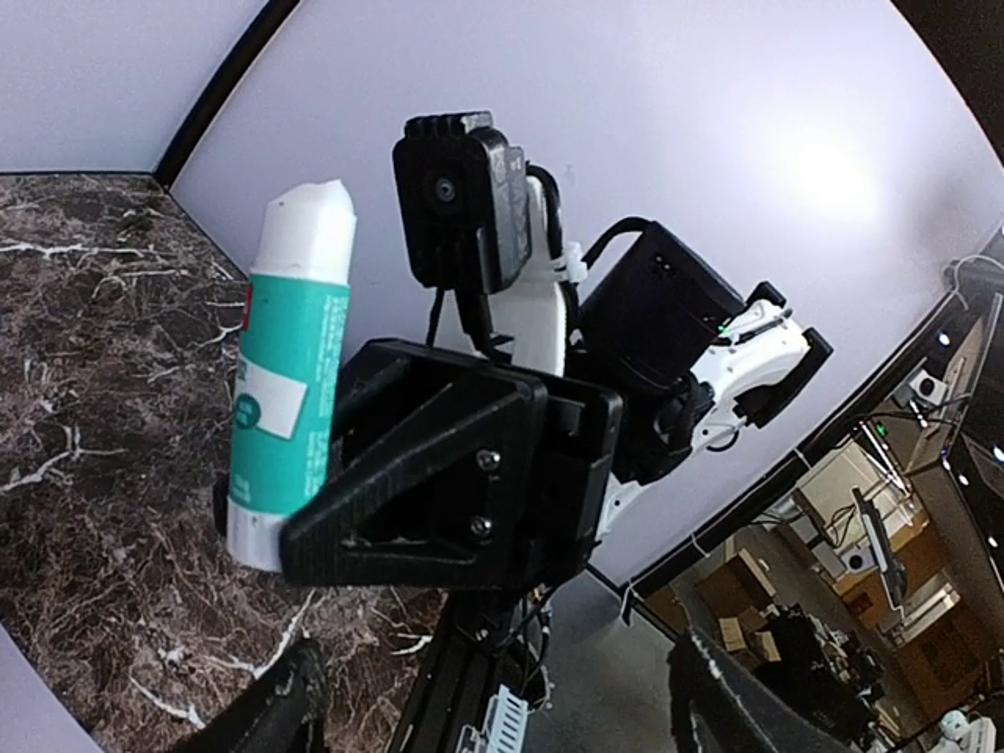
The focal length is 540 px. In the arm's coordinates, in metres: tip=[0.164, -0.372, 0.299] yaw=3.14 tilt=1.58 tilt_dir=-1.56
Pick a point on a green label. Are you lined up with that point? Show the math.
Green label: pixel (291, 341)
Going straight down, the gripper lands: below the image
Error right in the image ≈ -0.066 m
Error up in the image ≈ 0.030 m
Image right, in the arm's axes = (cos(yaw), sin(yaw)) = (cos(3.14), sin(3.14)) = (-1.000, 0.002)
Image up, in the arm's axes = (-sin(yaw), cos(yaw)) = (-0.002, -1.000)
Move = error right × image right + error up × image up = -0.066 × (-1.000, 0.002) + 0.030 × (-0.002, -1.000) = (0.066, -0.030) m
Target = tip + move = (0.164, -0.372) + (0.066, -0.030) = (0.230, -0.402) m
Length of the move = √(0.066² + (-0.030)²) = 0.072 m
Lined up (within 0.02 m)? 0.072 ≥ 0.02, so no
